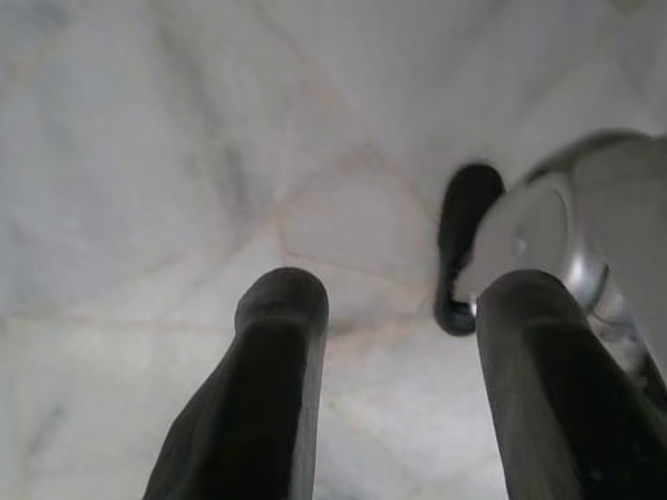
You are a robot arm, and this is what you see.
The spot at pixel [77, 136] sits 599 mm from the camera.
Along the camera's viewing axis, the spot at pixel [323, 105] is 570 mm out.
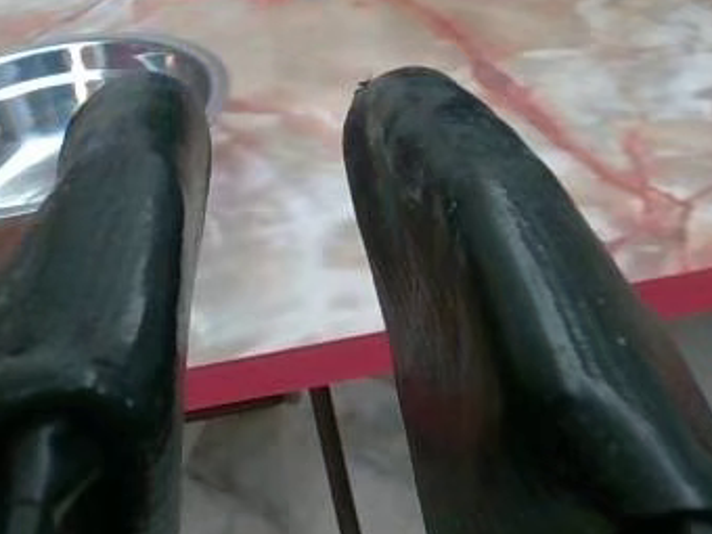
The spot at pixel [214, 338] sits 275 mm from the camera.
Along the camera's viewing axis, the spot at pixel [193, 135] is 85 mm out.
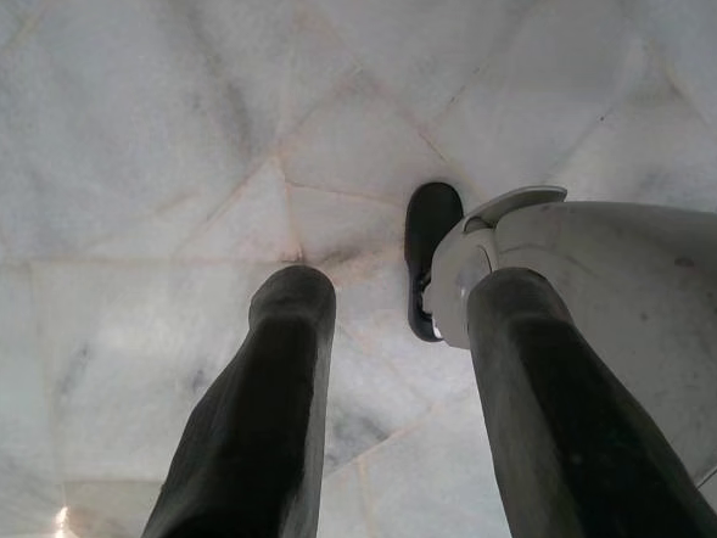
The spot at pixel [553, 326] sits 77 mm from the camera.
Along the camera's viewing axis, the spot at pixel [469, 472] is 636 mm out.
